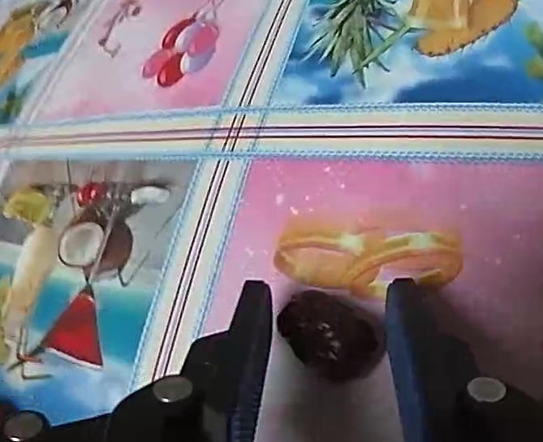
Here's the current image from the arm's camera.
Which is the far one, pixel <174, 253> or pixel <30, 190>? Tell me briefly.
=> Pixel <30, 190>, it's more distant.
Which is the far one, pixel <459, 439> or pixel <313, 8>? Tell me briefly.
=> Pixel <313, 8>, it's more distant.
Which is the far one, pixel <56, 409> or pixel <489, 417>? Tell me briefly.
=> Pixel <56, 409>, it's more distant.
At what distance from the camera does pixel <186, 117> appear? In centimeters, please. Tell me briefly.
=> Roughly 19.4 cm from the viewpoint.
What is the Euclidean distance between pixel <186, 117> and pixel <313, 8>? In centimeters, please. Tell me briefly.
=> 7.0 cm
